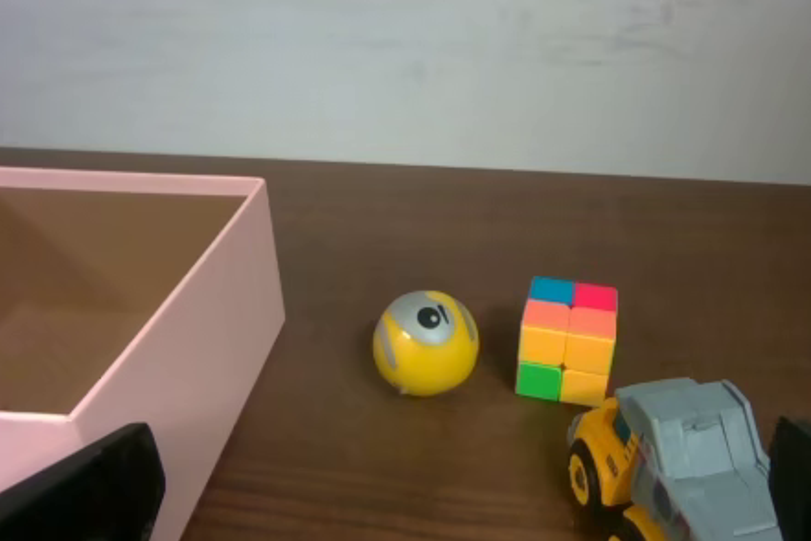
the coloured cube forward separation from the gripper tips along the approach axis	191 mm
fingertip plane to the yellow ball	182 mm
